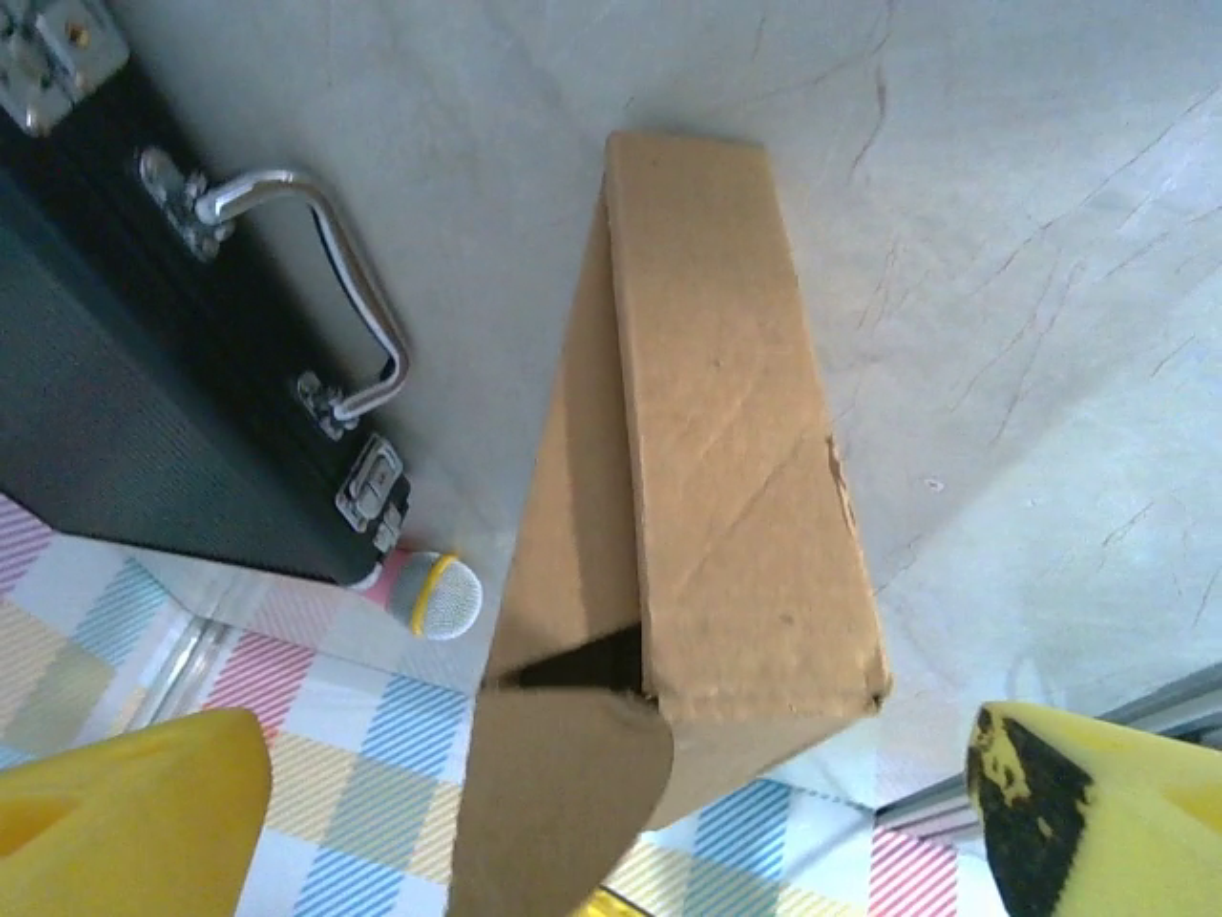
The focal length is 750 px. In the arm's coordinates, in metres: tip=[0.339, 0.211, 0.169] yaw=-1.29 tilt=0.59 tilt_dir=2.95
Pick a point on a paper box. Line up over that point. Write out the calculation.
Paper box: pixel (726, 440)
Going straight down, the gripper lands at: (625, 703)
Gap right in the image ≈ 0.004 m
Gap up in the image ≈ -0.008 m (measured parallel to the ground, though from here the point appears above the landing spot)
Image right, in the arm's axes = (cos(yaw), sin(yaw)) = (cos(-1.29), sin(-1.29)) = (0.277, -0.961)
Image up, in the arm's axes = (-sin(yaw), cos(yaw)) = (0.961, 0.277)
Move = gap right × image right + gap up × image up = 0.004 × (0.277, -0.961) + (-0.008) × (0.961, 0.277) = (-0.007, -0.006) m
Goal = tip + move = (0.339, 0.211) + (-0.007, -0.006) = (0.332, 0.205) m
Distance to move = √((-0.007)² + (-0.006)²) = 0.009 m
Already lined up (within 0.02 m)? 0.009 < 0.02, so yes
